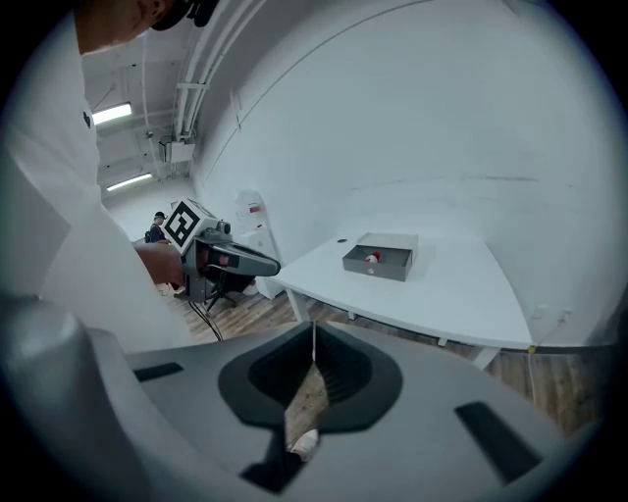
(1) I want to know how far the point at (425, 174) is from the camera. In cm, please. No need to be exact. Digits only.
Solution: 55
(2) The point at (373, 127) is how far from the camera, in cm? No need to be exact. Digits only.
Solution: 60
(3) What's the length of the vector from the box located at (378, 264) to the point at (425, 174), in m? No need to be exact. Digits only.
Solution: 0.52
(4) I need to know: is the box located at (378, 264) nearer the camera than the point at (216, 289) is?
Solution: no
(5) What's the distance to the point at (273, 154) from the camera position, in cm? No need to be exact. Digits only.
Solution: 103
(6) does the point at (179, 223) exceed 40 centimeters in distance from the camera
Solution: no
